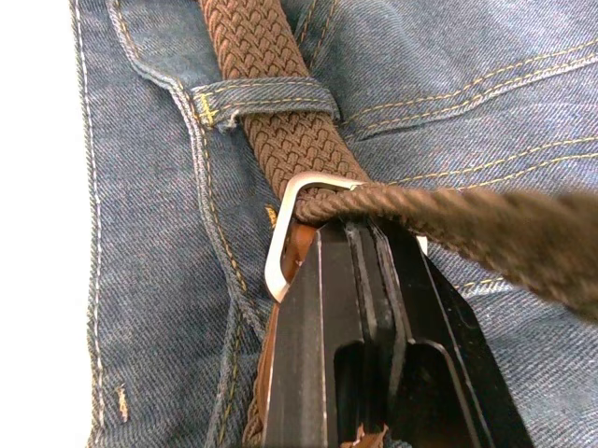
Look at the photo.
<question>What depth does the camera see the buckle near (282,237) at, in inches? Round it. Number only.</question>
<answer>4</answer>
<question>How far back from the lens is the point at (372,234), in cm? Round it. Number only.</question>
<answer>7</answer>
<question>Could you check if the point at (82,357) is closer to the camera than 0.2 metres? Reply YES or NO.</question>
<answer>YES</answer>
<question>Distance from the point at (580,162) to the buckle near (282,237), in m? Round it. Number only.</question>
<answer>0.10</answer>
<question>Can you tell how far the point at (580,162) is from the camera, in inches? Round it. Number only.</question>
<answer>5</answer>
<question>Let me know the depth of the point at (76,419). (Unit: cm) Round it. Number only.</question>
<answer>9</answer>
